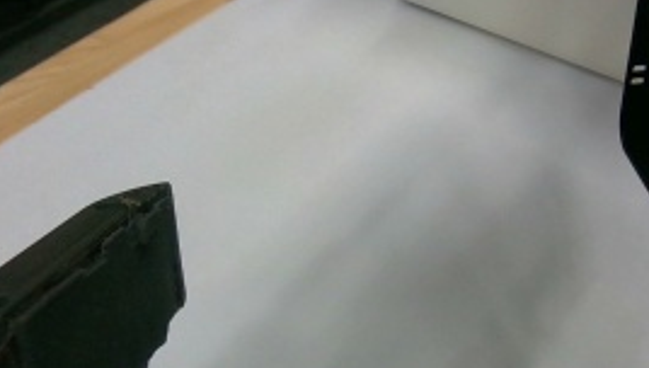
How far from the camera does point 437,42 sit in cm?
33.5

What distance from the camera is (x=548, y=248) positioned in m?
0.228

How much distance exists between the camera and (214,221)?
0.906ft

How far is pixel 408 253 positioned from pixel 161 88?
0.206 meters

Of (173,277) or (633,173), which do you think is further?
(633,173)

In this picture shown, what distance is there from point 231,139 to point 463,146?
0.133 meters

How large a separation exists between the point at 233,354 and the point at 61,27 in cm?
175.1

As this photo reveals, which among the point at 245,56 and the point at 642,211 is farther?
the point at 245,56

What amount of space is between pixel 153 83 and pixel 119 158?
66 mm

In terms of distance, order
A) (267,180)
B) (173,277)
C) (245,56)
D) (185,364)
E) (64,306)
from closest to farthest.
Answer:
(64,306)
(173,277)
(185,364)
(267,180)
(245,56)

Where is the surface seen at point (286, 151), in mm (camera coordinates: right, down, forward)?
(-20, -18, 298)

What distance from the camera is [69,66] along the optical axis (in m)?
0.428

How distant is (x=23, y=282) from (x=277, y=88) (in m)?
0.279

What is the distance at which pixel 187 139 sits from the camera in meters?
0.320

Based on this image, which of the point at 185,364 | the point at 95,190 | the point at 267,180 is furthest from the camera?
the point at 95,190

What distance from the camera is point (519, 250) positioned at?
0.756 ft

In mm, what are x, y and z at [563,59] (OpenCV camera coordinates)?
(142, -74, 298)

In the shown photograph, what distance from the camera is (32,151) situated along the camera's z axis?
339 millimetres

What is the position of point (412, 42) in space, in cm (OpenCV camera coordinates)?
(5.8, -9.3, 34.0)

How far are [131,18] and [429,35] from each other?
0.260 metres

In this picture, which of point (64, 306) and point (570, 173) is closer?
point (64, 306)

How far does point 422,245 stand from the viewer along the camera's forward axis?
9.55 inches

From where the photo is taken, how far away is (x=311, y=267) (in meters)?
0.247
